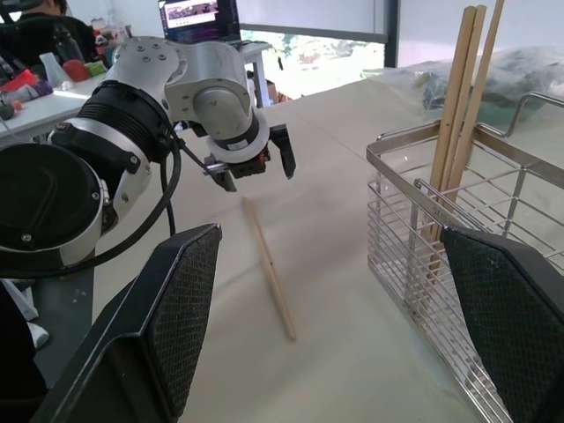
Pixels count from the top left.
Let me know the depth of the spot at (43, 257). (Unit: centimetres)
Maybe 19.0 cm.
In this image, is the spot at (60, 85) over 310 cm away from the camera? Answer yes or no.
No.
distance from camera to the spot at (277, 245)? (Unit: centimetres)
Depth: 39.4 cm.
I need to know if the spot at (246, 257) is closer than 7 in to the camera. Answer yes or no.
No.
